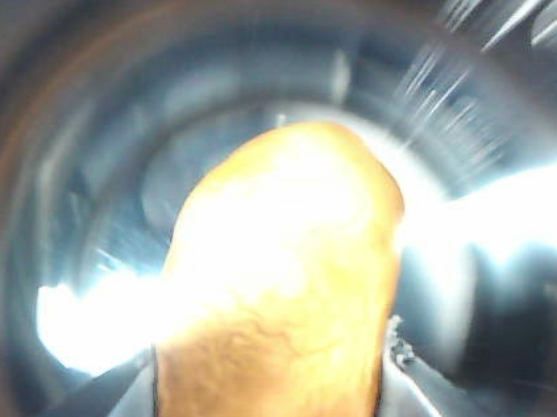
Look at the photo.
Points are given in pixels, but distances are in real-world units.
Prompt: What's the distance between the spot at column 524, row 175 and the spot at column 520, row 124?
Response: 0.7 inches

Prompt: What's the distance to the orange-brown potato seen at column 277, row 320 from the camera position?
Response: 4.5 inches

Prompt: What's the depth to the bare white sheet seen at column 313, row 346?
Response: no bare white sheet visible

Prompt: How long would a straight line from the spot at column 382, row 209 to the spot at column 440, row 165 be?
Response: 3.7 inches

